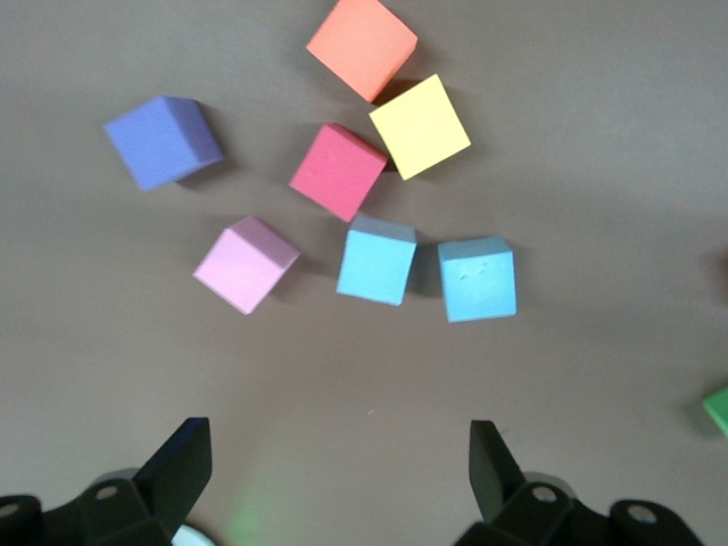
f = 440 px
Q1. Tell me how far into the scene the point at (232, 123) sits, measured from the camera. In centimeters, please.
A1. 41.9cm

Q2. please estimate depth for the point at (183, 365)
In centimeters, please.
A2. 51.5cm

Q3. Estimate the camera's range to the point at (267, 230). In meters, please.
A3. 0.444m

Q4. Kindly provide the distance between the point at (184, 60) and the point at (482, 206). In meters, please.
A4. 0.311m

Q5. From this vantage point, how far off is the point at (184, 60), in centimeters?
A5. 40.4cm

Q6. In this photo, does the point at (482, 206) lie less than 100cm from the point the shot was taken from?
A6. yes

